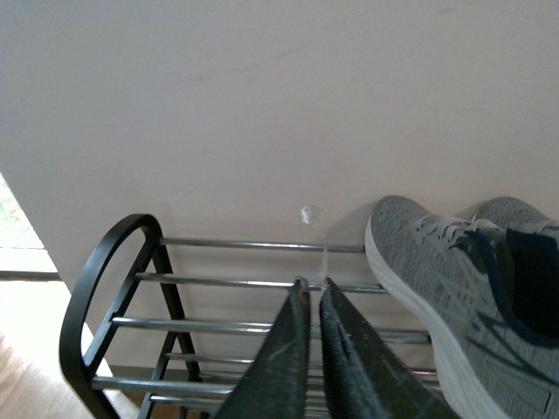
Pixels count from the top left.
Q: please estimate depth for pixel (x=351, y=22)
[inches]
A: About 12.0 inches
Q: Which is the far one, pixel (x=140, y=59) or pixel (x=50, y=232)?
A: Pixel (x=50, y=232)
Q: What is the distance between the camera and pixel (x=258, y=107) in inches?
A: About 14.0 inches
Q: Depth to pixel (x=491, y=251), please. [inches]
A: About 9.1 inches
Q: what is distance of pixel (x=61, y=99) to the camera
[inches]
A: About 14.1 inches
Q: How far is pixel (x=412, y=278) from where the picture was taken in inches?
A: About 12.2 inches
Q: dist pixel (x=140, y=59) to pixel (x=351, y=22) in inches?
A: About 7.9 inches
